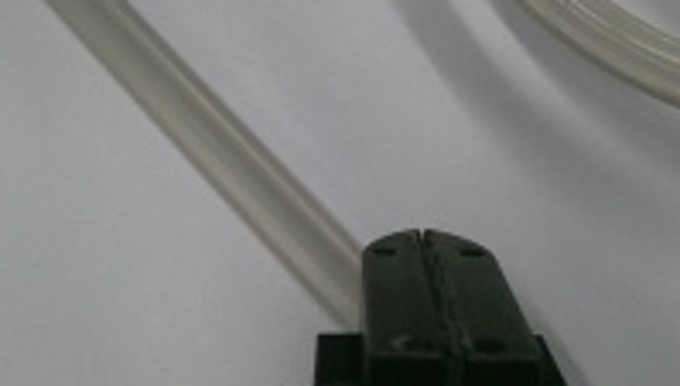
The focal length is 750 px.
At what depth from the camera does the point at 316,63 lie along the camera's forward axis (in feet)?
0.463

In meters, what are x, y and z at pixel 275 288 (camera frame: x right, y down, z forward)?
(-0.010, 0.015, 0.112)

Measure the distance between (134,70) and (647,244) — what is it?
0.098 m

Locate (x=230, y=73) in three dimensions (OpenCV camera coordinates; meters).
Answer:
(-0.021, -0.022, 0.142)

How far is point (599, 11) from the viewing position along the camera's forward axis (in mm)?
122

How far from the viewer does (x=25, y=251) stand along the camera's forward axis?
0.131 metres

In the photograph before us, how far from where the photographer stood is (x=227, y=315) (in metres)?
0.124

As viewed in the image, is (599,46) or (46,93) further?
(46,93)

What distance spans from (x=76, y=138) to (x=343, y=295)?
6.5 centimetres

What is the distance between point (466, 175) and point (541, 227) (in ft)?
0.051

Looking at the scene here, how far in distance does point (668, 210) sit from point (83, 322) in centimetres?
10.0

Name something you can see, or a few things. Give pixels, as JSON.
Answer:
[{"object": "curved hanger shoulder", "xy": [654, 66]}]

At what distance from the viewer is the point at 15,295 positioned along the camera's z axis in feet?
0.421

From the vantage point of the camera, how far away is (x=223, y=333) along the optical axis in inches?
4.83

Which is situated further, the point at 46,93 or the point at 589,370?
the point at 46,93

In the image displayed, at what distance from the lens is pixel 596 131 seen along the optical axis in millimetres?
126

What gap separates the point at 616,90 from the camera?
0.121m
